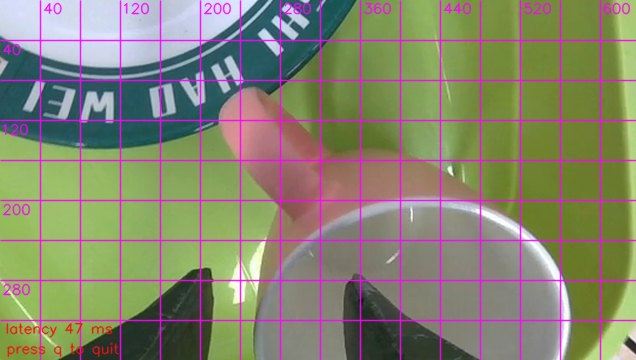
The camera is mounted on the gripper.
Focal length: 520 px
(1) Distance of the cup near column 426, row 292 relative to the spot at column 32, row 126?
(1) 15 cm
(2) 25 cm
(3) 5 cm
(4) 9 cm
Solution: (1)
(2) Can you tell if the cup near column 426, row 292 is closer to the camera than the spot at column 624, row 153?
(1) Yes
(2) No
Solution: (2)
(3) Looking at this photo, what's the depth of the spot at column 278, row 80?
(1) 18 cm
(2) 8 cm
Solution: (1)
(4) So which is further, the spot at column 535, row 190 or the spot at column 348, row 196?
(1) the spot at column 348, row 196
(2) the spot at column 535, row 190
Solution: (2)
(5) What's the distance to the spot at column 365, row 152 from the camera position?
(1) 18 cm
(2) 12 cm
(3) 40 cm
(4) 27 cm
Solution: (1)
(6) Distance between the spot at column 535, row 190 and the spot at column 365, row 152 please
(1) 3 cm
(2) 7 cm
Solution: (2)
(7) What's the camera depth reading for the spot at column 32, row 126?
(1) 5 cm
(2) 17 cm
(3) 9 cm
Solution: (2)
